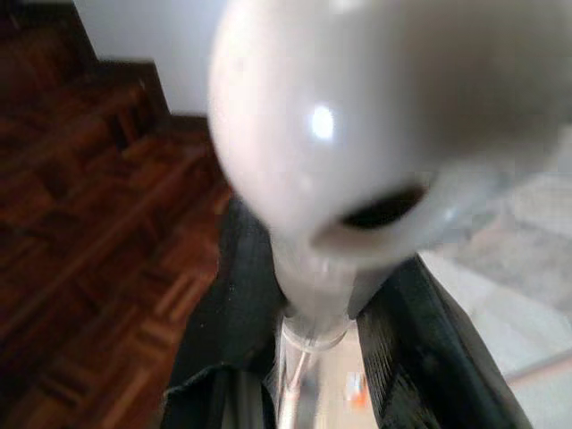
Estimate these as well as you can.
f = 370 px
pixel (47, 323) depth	30 in
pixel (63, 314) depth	31 in
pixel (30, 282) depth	30 in
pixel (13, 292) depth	30 in
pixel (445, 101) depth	2 in
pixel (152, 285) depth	35 in
